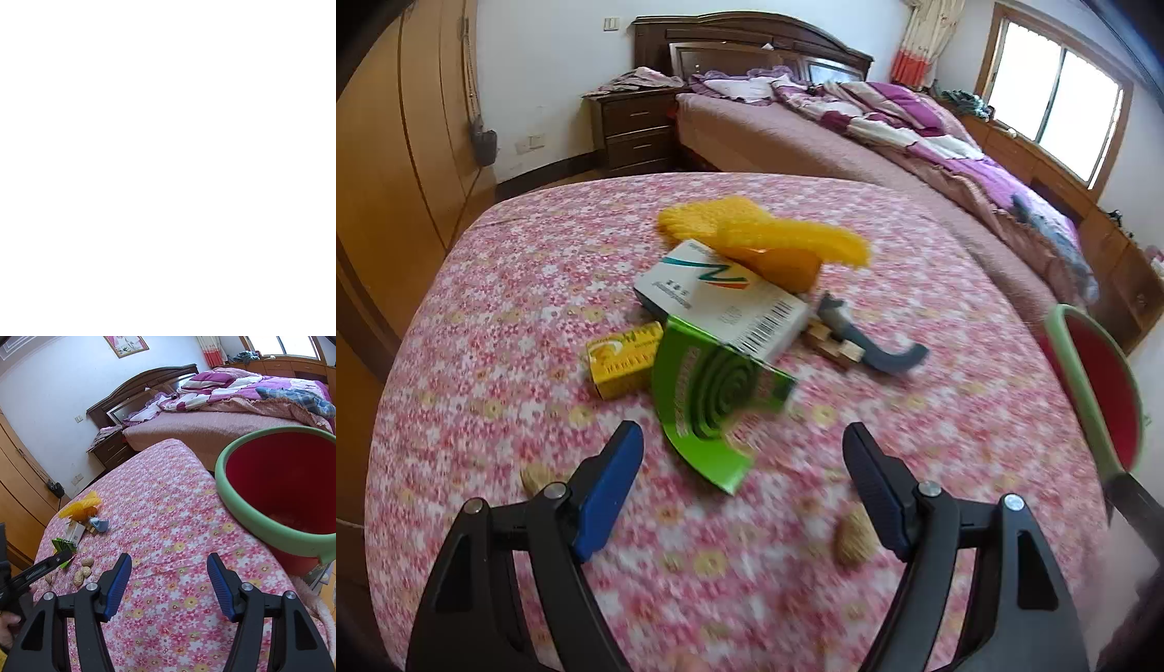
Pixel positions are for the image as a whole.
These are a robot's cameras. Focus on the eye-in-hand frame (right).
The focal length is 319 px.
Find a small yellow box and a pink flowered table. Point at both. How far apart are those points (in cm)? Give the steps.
Small yellow box: pixel (623, 357), depth ≈ 14.5 cm
Pink flowered table: pixel (490, 289), depth ≈ 18.5 cm
Offset across the image ≈ 14.7 cm
Depth offset = 18.5 − 14.5 = 4.0 cm
Distance = √(offset across the image² + depth offset²) = √(14.7² + 4.0²) = 15.2 cm
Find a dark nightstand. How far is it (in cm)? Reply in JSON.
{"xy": [633, 126], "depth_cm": 128.8}
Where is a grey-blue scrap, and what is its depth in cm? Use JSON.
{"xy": [871, 348], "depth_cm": 17.0}
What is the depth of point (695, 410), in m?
0.138
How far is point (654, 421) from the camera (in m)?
0.144
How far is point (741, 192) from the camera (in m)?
0.293
